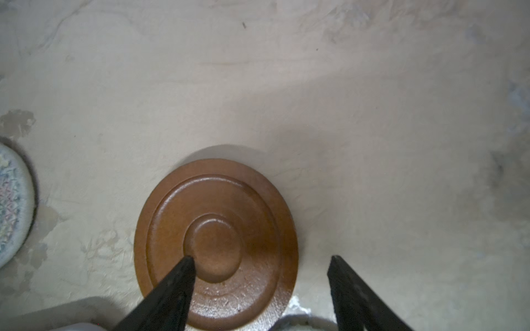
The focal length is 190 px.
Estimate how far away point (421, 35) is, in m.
0.121
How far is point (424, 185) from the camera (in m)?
0.113
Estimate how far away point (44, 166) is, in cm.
15.4
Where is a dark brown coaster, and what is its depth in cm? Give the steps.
Position in the image: (216, 215)
Endpoints: (134, 244), (297, 244)
Size in pixels = 297 - 134 = 163 px
True size ≈ 11.0 cm
Depth = focal length × true size / size in pixels = 190 × 11.0 / 163 = 12.8 cm
